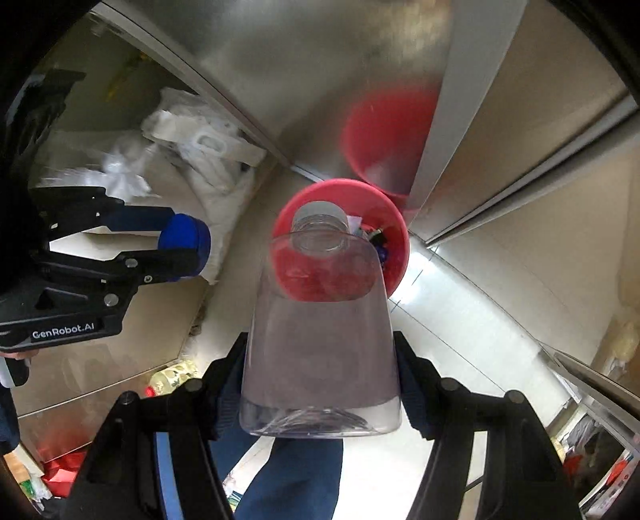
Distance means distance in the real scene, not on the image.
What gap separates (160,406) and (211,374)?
0.086 feet

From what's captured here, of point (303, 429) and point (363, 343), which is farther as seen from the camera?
point (363, 343)

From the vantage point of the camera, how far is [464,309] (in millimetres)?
496

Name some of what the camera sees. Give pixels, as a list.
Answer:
- clear plastic bottle [320,348]

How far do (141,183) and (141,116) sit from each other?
0.362 ft

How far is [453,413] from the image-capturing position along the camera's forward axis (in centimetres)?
6.0

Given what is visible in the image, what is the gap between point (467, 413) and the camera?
0.193ft

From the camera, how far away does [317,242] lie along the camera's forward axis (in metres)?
0.142

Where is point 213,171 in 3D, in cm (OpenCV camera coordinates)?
(-19.7, -18.2, 38.4)

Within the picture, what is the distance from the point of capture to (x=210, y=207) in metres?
0.434

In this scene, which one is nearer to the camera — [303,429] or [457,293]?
[303,429]

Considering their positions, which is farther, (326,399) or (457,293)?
(457,293)

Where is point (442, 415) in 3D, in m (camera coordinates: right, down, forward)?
(0.040, 0.048, 0.065)

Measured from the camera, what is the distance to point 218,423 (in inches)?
2.63

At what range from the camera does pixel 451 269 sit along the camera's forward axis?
499mm

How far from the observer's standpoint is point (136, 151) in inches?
10.18

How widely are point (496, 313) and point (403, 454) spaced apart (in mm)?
473

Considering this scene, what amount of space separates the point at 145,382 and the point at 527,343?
1.060 metres
